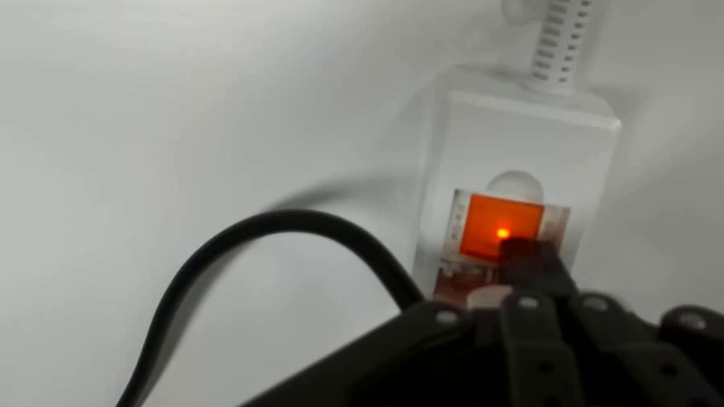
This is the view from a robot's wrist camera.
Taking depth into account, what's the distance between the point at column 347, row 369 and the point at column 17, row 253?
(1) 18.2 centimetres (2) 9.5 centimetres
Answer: 1
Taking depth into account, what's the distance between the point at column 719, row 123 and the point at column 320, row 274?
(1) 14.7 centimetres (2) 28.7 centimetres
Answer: 1
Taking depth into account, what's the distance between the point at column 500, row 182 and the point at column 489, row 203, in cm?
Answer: 0.8 centimetres.
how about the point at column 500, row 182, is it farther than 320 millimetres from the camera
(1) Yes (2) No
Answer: 2
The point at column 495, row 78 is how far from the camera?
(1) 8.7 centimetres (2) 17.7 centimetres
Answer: 2
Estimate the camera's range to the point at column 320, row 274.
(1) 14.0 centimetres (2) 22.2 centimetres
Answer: 2
